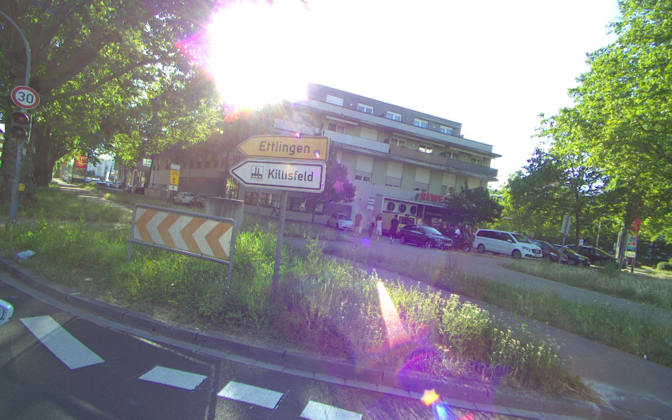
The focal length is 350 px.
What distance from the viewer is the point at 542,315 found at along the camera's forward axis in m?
6.58

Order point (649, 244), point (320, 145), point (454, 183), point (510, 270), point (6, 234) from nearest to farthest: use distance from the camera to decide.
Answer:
point (6, 234)
point (510, 270)
point (320, 145)
point (454, 183)
point (649, 244)

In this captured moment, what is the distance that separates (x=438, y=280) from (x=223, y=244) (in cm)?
566

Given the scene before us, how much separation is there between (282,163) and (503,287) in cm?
657

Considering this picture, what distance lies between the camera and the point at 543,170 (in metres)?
27.3

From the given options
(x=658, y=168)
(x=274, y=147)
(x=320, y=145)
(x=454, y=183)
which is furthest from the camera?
(x=454, y=183)

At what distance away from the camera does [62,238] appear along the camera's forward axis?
24.5 feet

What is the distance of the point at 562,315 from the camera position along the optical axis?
6.70 meters

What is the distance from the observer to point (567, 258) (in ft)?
82.6

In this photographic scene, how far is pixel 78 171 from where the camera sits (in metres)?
69.6

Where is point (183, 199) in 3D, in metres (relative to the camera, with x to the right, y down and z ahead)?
(-17.16, -2.13, 38.48)

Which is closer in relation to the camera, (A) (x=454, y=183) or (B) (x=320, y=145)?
(B) (x=320, y=145)

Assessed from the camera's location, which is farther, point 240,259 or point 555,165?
point 555,165

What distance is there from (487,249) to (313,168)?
81.9ft

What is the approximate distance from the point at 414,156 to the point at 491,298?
3253 centimetres

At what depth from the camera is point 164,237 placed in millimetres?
5419

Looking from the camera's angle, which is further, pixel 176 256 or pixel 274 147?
pixel 274 147

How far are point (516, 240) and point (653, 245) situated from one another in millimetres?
70801

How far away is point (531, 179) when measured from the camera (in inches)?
1231

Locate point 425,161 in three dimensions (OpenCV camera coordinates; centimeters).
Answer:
(987, -630, 3897)

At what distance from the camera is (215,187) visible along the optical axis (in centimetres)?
4726

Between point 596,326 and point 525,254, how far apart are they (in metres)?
19.5

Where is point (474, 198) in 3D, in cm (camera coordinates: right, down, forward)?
(1482, -218, 3740)
